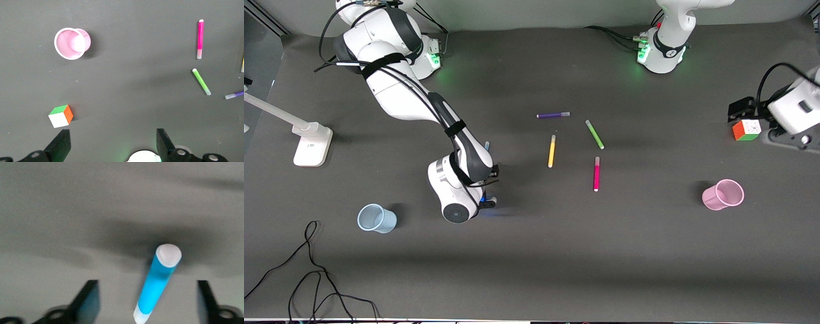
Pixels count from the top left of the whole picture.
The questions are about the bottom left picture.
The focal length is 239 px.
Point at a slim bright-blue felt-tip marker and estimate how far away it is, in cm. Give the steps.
Pixel: (157, 283)
Endpoints: (145, 279), (164, 289)
Apparent span = sqrt((164 - 145)^2 + (289 - 279)^2) = 21 px
Physical span: about 1.4 cm
Depth = focal length * physical span / apparent span = 239 * 1.4 / 21 = 15.9 cm
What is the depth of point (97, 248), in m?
0.152
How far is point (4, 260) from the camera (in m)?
0.174
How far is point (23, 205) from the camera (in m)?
0.124
